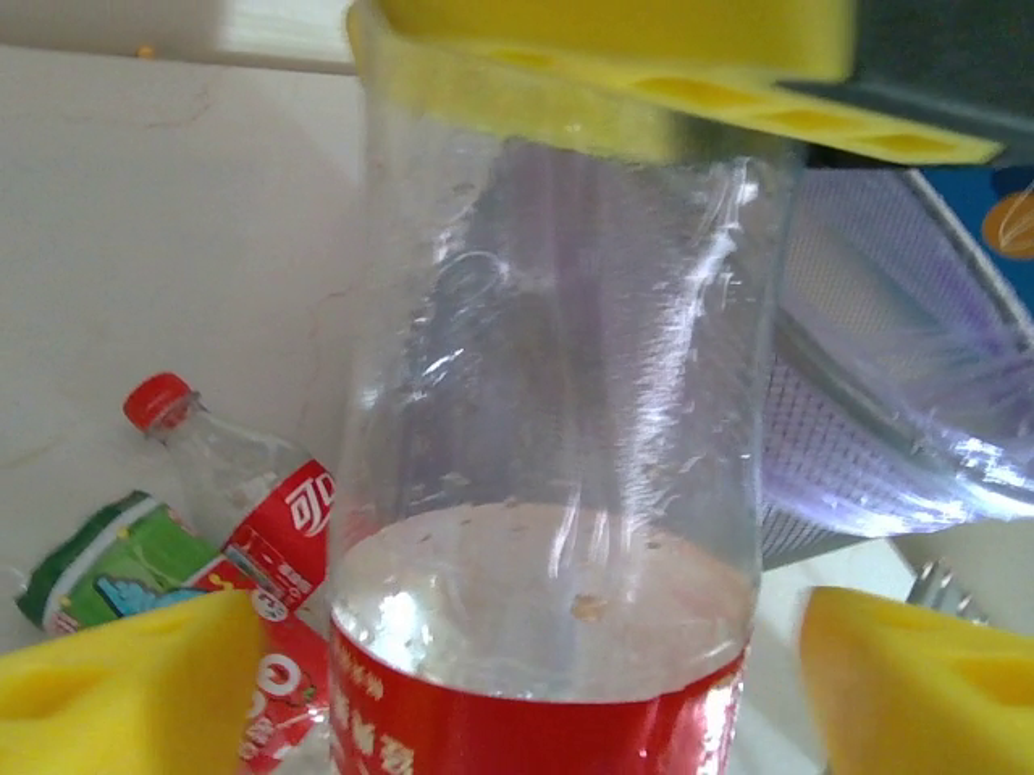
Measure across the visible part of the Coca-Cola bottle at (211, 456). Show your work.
Actual size ≈ 12.2 cm
Opposite edges: (134, 389), (325, 555)
Size in the image = √((325 - 134)² + (555 - 389)²) = 253 px
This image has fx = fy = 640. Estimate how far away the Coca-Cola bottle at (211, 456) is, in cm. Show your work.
Distance from the camera = focal length · actual size / size in the image = 640 · 12.2 / 253 = 30.9 cm
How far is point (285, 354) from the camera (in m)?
0.400
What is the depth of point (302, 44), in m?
0.558
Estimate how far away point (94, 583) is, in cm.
23.8
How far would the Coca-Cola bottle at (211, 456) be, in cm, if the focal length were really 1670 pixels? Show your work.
Distance from the camera = focal length · actual size / size in the image = 1670 · 12.2 / 253 = 80.5 cm
